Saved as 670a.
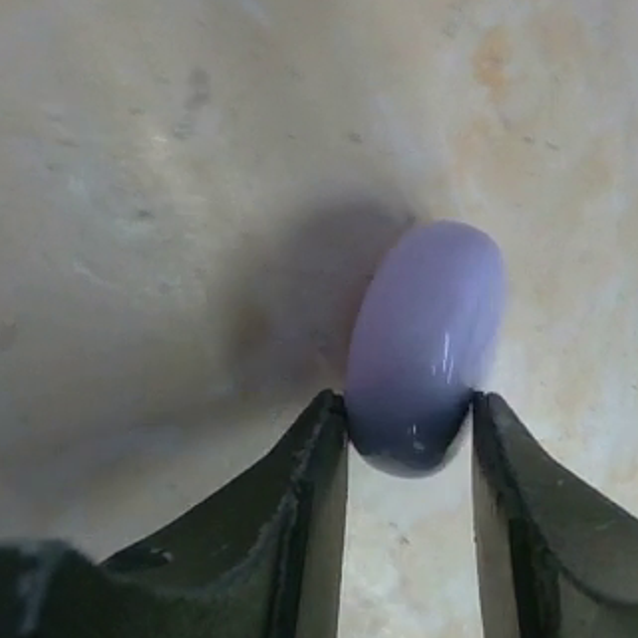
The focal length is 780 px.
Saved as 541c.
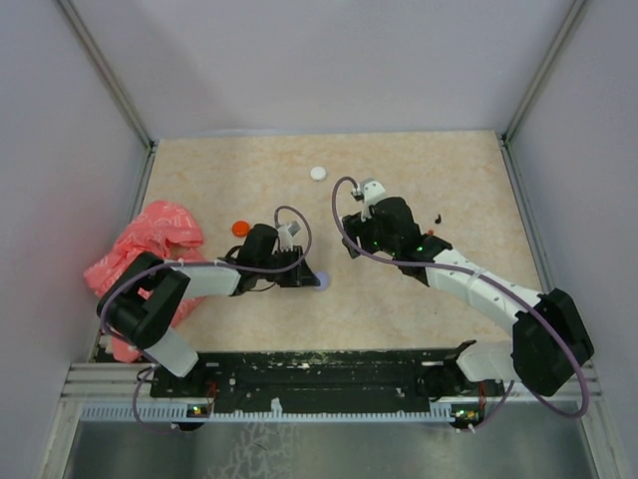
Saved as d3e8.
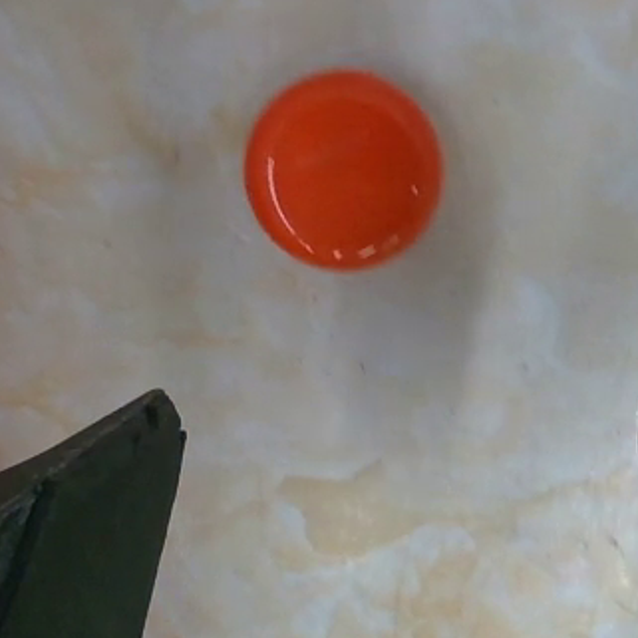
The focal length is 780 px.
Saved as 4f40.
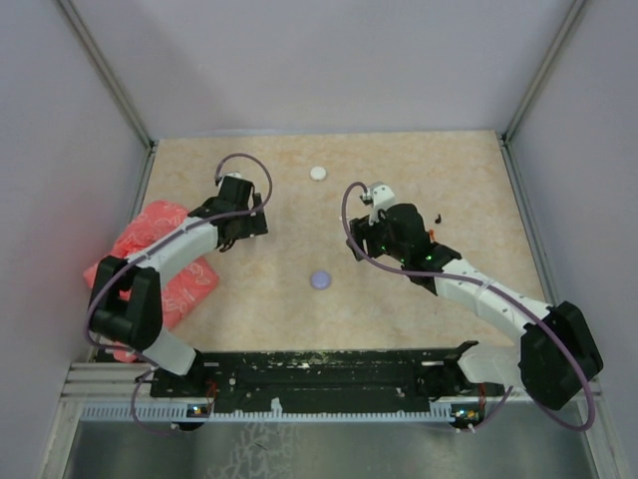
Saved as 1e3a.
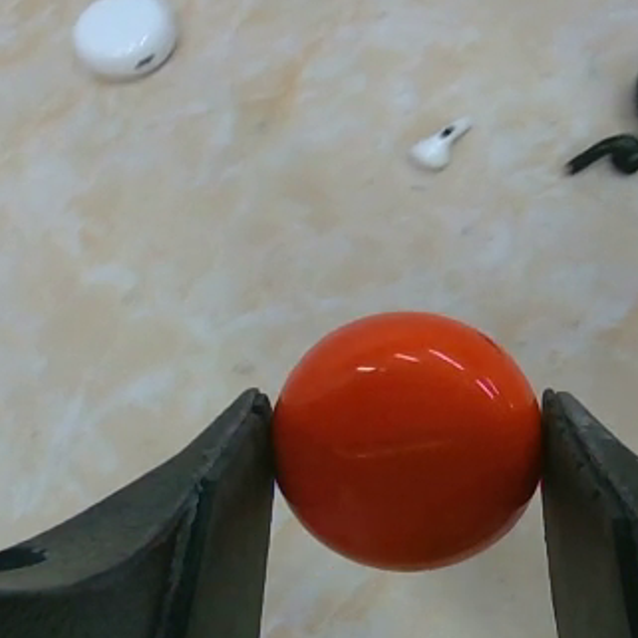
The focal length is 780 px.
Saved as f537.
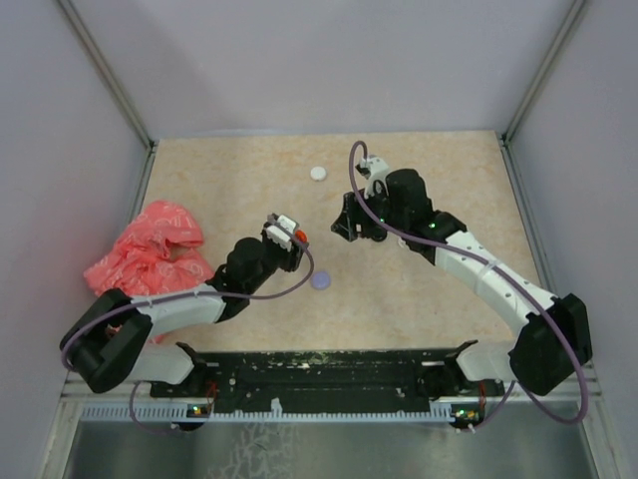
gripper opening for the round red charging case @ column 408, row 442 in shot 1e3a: 0.05 m
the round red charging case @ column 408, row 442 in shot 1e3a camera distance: 0.13 m
